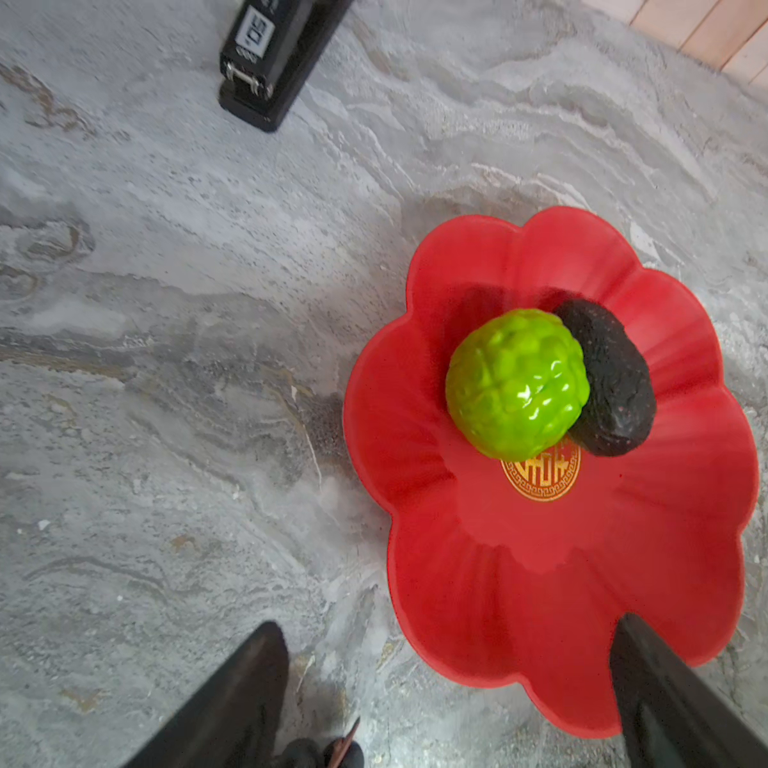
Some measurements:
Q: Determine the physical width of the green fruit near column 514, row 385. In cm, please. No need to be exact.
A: Close to 7 cm.
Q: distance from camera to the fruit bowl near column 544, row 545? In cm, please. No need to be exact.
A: Somewhere near 26 cm.
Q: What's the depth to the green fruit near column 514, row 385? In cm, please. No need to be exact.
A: It's about 20 cm away.
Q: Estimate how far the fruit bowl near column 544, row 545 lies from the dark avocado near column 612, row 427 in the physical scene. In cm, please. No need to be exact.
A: Just about 8 cm.
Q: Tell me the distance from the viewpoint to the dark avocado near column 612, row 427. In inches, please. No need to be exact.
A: It's about 9 in away.
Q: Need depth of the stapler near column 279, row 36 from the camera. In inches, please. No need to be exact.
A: Estimated at 9 in.
